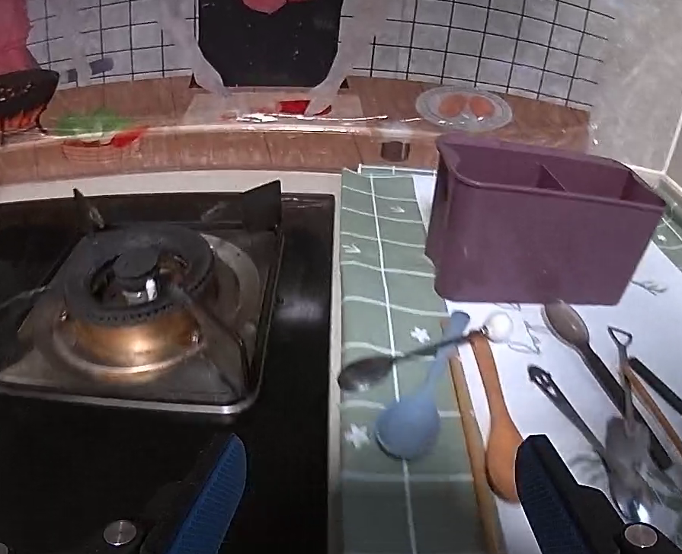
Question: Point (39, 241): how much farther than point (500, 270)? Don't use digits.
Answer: six centimetres

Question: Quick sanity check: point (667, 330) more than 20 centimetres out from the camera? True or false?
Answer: true

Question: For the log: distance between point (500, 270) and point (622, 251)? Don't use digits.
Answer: eleven centimetres

